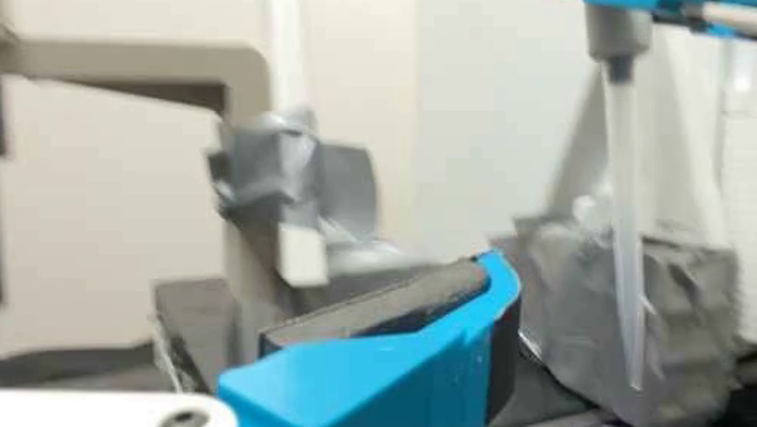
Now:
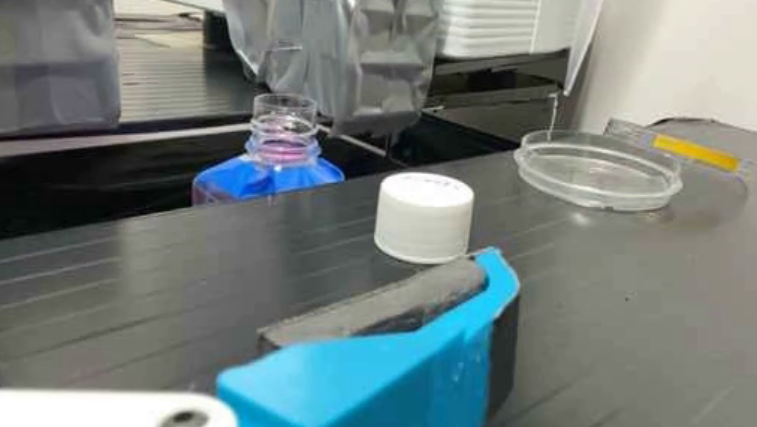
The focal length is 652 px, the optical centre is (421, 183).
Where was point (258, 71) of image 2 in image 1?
[538, 353]
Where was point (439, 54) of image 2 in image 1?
[737, 338]
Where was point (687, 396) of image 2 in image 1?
out of view
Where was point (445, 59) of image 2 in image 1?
[744, 343]
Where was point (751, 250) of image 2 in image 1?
out of view
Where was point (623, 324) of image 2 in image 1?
out of view
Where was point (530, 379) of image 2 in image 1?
out of view
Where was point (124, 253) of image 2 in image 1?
out of view
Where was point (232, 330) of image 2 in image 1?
out of view
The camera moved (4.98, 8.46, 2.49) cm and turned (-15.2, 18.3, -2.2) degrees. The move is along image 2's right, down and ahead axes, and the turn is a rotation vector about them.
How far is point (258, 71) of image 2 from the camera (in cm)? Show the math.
Match in image 1: (538, 353)
Lens distortion: small
Corrected for the turn = (538, 353) rotated by (15.2, -18.3, 2.2) degrees = (323, 175)
Shift in y = 175 - 71 = 104 px
Pixels from centre = 175 - 183 = -8 px
Depth = (focal length · move down - pixels from centre · move ahead) / shift = (652 · 8.46 - (-8) · 2.49) / 104 = (5515.92 - (-19.92)) / 104 = 5535.84 / 104 = 53.2 cm
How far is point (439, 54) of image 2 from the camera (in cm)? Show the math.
Match in image 1: (737, 338)
Lens distortion: small
Corrected for the turn = (737, 338) rotated by (15.2, -18.3, 2.2) degrees = (500, 162)
Shift in y = 162 - 54 = 108 px
Pixels from centre = 162 - 183 = -21 px
Depth = (focal length · move down - pixels from centre · move ahead) / shift = (652 · 8.46 - (-21) · 2.49) / 108 = (5515.92 - (-52.29)) / 108 = 5568.21 / 108 = 51.6 cm
